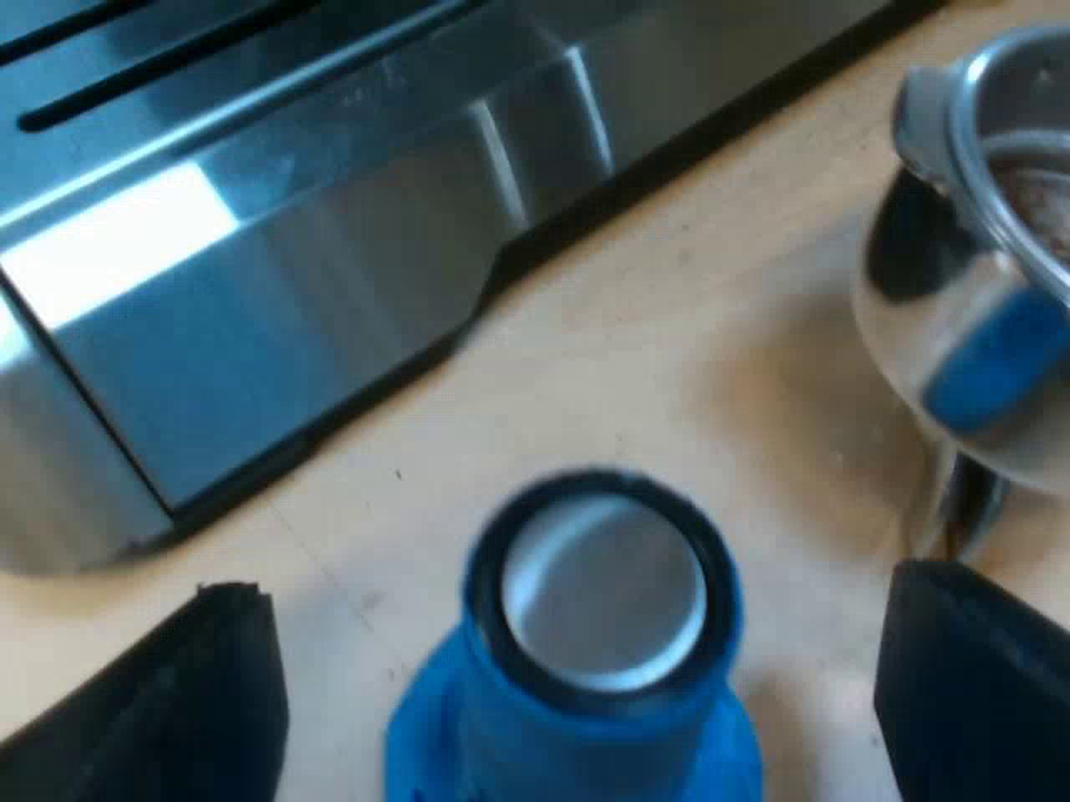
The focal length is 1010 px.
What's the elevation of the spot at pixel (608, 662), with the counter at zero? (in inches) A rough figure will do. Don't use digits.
Three inches
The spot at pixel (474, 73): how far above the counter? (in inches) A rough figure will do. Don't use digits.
Two inches
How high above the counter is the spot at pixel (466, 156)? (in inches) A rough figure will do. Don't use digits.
Two inches
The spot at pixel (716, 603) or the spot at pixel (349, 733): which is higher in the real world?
The spot at pixel (716, 603)
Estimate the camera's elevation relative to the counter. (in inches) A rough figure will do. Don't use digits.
Six inches
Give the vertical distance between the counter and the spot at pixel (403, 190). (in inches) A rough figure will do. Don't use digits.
Two inches
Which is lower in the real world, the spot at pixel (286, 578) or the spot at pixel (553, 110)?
The spot at pixel (286, 578)
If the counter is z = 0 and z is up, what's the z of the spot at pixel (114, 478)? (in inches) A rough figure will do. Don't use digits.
One inch
